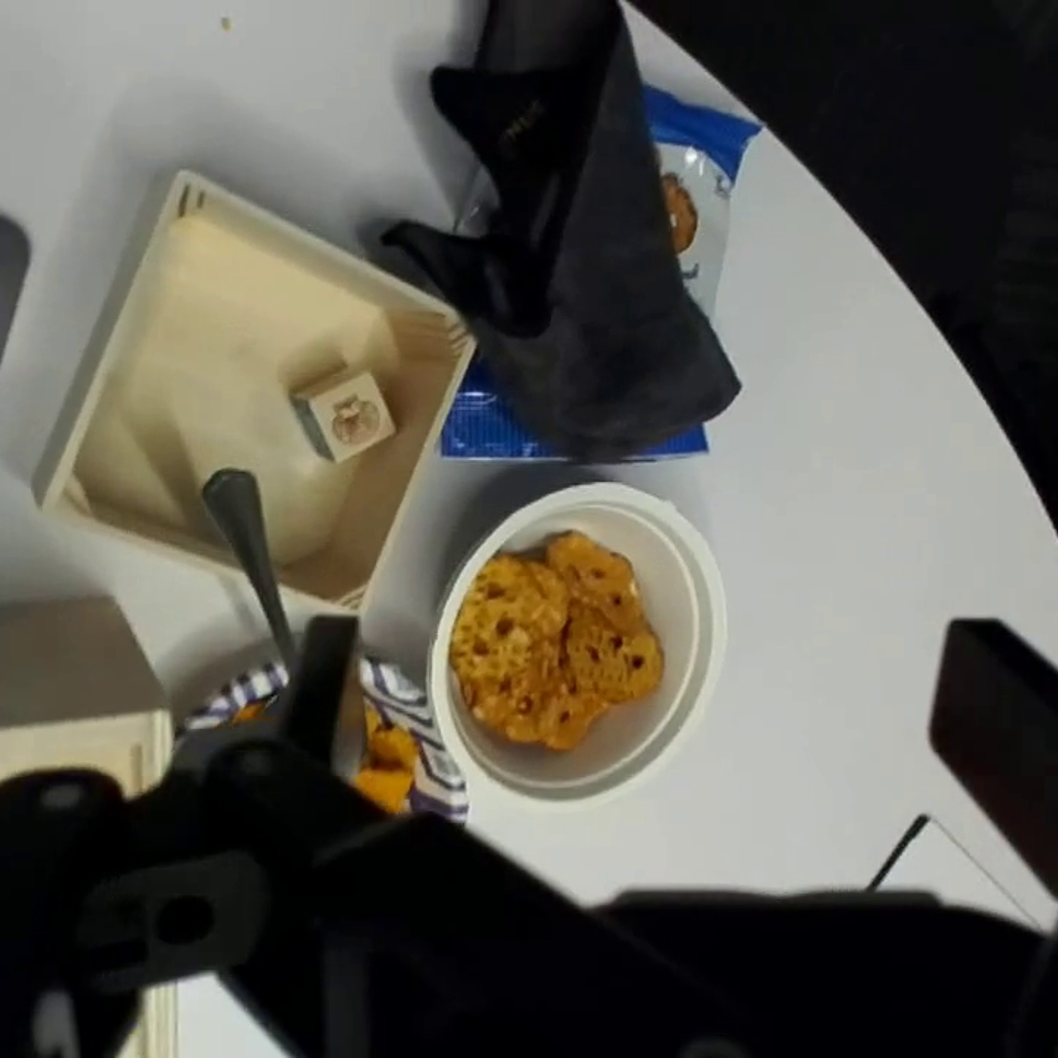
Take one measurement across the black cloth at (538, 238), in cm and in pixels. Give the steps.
True size ≈ 17.4 cm
Edges: (480, 56), (608, 458)
Size in the image = √((608 - 480)² + (458 - 56)²) = 422 px
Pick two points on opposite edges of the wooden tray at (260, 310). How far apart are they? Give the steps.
True size ≈ 13.5 cm
Edges: (97, 333), (414, 478)
Size in the image = √((414 - 97)² + (478 - 333)²) = 349 px
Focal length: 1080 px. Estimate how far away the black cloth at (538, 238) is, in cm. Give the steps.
Depth = focal length · true size / size in the image = 1080 · 17.4 / 422 = 44.5 cm
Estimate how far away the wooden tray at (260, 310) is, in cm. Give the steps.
Depth = focal length · true size / size in the image = 1080 · 13.5 / 349 = 41.8 cm
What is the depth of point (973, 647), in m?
0.150
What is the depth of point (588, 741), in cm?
52.3
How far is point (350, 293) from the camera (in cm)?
46.5
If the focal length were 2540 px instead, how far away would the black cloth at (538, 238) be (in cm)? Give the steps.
Depth = focal length · true size / size in the image = 2540 · 17.4 / 422 = 104.7 cm
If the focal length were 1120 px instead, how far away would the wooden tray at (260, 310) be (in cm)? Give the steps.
Depth = focal length · true size / size in the image = 1120 · 13.5 / 349 = 43.3 cm
